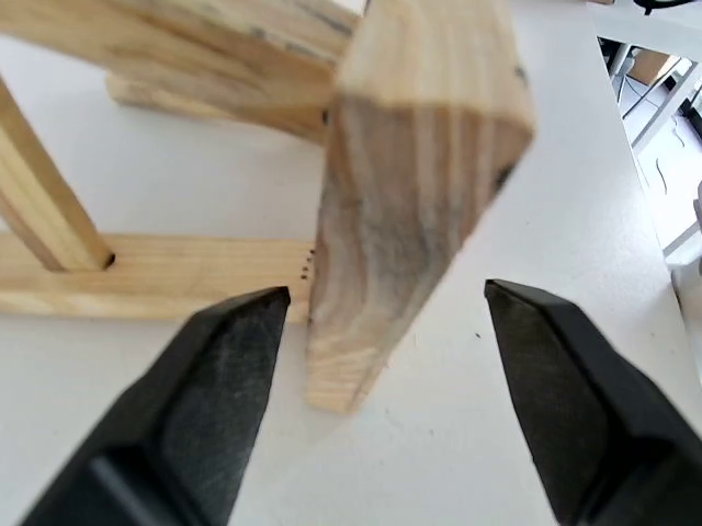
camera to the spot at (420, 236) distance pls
Maybe 6.3 centimeters.
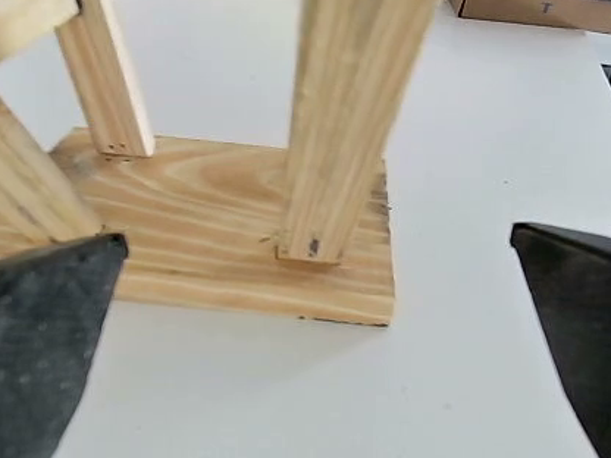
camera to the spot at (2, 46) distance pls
Maybe 18.6 centimeters.
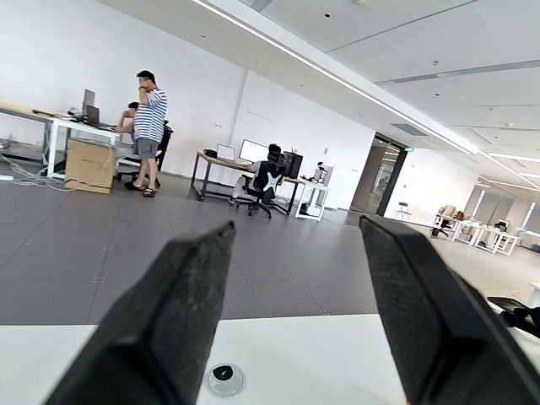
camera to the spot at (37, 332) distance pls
Maybe 35.9 centimeters.
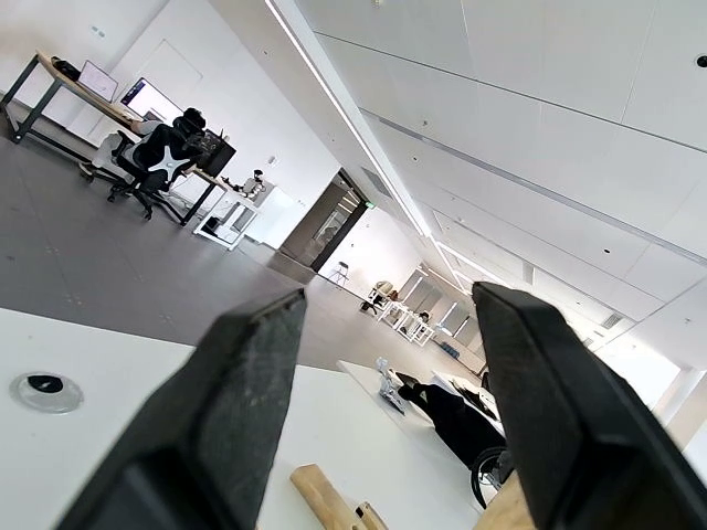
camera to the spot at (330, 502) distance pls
Maybe 40.6 centimeters.
